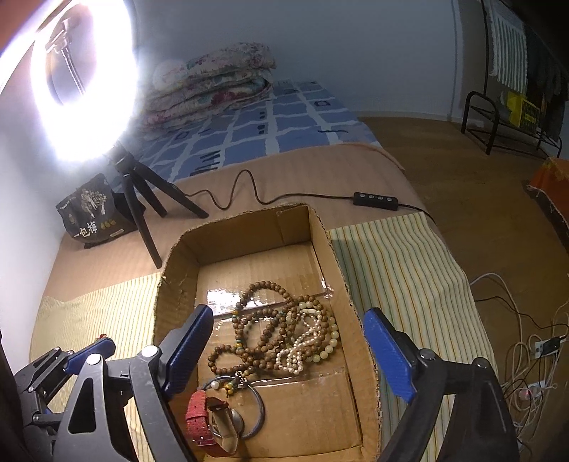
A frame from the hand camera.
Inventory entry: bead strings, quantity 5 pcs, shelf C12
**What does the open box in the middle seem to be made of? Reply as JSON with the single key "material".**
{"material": "cardboard"}

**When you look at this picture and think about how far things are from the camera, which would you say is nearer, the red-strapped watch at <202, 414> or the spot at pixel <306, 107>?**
The red-strapped watch at <202, 414>.

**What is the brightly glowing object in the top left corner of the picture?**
A ring light

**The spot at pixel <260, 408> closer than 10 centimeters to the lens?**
No.

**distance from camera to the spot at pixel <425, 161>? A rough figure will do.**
91 centimeters.

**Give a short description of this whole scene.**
An open container holding a few pieces of jewellery sits on a cloth-covered surface in a room, with black gripper parts reaching in at the bottom. A bright light on a tripod stands to the left, and a bed with folded bedding is behind. Cables and a small black rack are on the brown floor to the right.

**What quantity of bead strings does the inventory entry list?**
5 pcs

